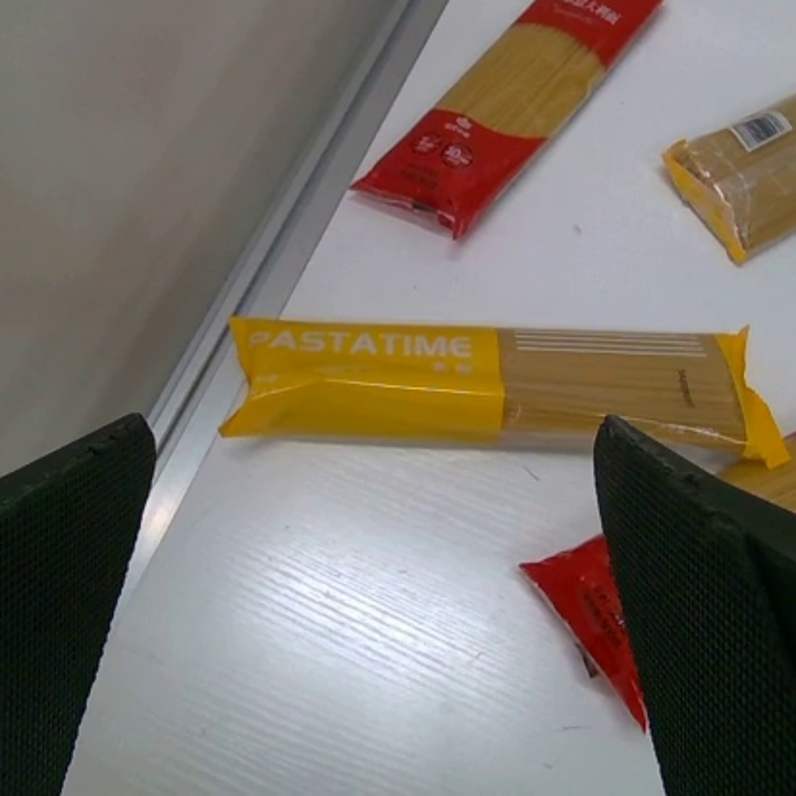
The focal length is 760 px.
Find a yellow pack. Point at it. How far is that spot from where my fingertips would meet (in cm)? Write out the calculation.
Where the fingertips would meet: at (368, 425), depth ≈ 14.9 cm
Yellow pack: at (478, 386), depth ≈ 42.1 cm
Ahead = object depth - fingertip depth = 42.1 - 14.9 = 27.2 cm
Right of the fingertips ≈ 5.0 cm
Down from the fingertips ≈ 0.9 cm
Total distance = sqrt(ahead^2 + right^2 + down^2) = sqrt(27.2^2 + 5.0^2 + 0.9^2) = 27.7 cm
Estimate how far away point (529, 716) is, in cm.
38.0
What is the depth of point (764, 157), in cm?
50.3
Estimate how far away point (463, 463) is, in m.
0.440
